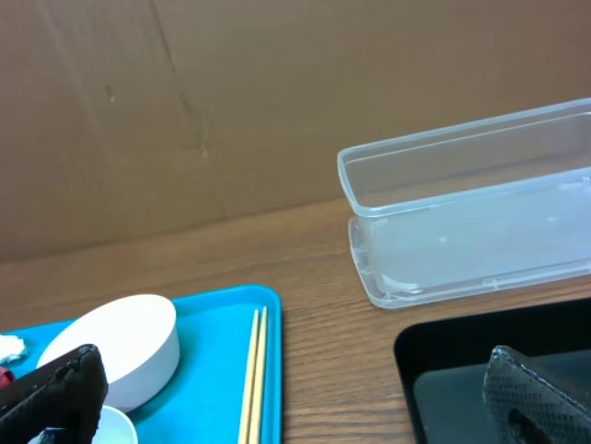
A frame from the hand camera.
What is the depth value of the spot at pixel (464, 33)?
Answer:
20.9 in.
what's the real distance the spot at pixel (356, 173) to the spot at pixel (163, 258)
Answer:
12.0 in.
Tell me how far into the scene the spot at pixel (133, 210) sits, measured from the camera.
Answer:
25.5 in.
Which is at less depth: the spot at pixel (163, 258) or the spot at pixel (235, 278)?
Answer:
The spot at pixel (235, 278).
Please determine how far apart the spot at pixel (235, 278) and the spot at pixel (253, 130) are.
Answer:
8.9 in.
